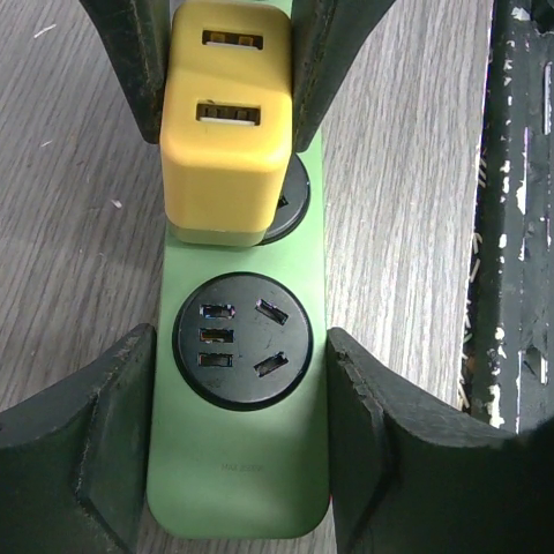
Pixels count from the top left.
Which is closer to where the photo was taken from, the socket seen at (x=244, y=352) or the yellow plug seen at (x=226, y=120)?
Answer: yellow plug
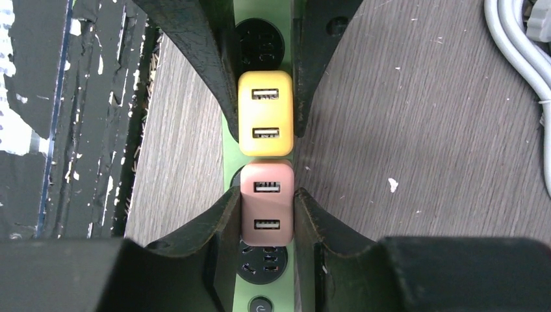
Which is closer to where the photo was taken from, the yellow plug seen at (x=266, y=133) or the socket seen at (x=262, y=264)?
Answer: yellow plug
